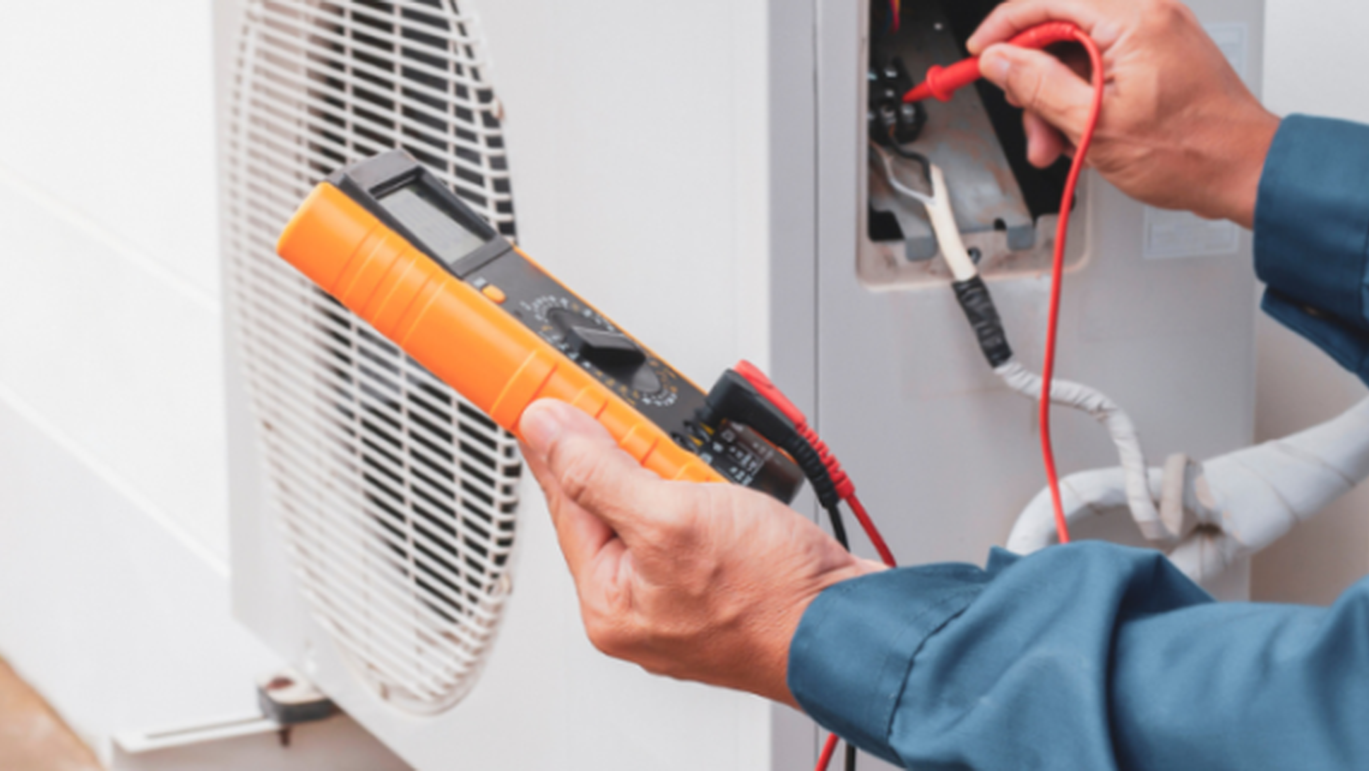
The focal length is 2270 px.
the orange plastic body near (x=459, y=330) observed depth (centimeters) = 78.9
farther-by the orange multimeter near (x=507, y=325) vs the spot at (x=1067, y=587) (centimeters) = 13.9
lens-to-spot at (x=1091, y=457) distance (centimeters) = 88.4
